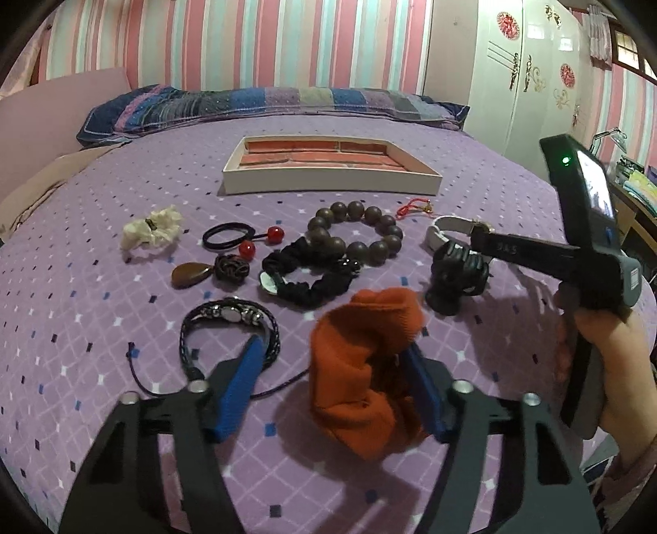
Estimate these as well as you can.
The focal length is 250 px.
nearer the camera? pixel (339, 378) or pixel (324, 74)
Pixel (339, 378)

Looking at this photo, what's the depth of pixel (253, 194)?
32 cm

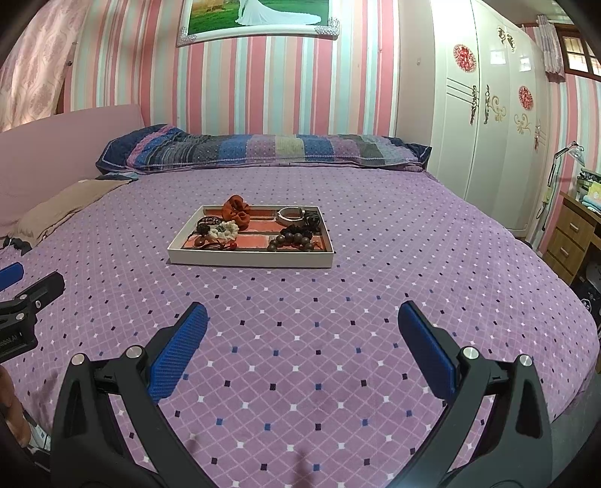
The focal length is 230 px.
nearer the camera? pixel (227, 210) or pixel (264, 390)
Pixel (264, 390)

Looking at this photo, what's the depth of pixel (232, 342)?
27 cm

